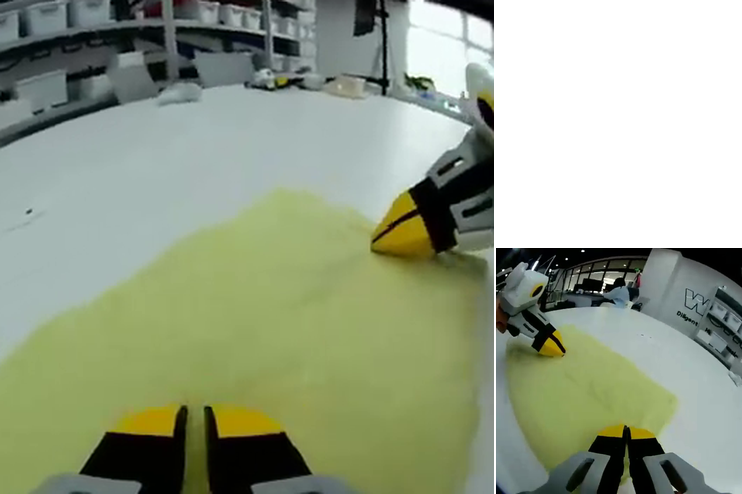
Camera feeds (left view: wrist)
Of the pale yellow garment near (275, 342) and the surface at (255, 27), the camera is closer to the pale yellow garment near (275, 342).
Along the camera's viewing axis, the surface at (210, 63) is 124.9 cm out.
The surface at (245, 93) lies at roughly 98.2 cm from the camera.
